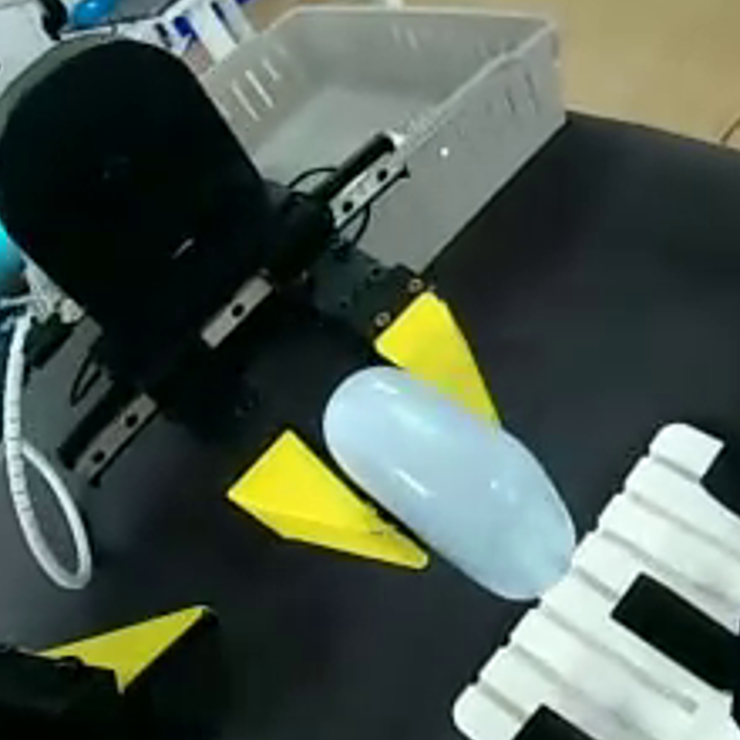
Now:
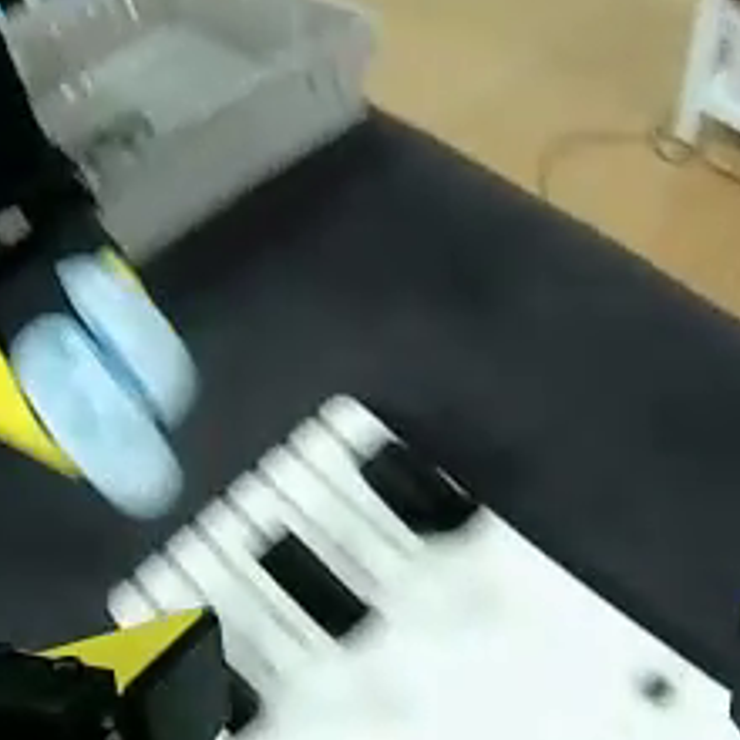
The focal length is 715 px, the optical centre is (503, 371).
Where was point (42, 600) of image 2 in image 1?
[349, 717]
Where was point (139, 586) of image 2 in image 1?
[470, 681]
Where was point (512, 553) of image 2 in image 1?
out of view
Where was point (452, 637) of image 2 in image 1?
out of view
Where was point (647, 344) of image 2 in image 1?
out of view
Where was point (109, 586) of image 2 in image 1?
[430, 687]
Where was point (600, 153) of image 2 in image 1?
out of view
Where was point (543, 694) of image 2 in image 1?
out of view
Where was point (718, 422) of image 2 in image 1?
out of view
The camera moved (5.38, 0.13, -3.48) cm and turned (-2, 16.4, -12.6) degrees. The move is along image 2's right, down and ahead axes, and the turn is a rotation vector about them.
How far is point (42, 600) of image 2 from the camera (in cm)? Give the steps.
Match in image 1: (349, 717)
Lens distortion: too large to triangulate
Estimated depth ≈ 28.1 cm
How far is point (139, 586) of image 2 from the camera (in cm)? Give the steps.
Match in image 1: (470, 681)
Lens distortion: too large to triangulate
Estimated depth ≈ 28.5 cm
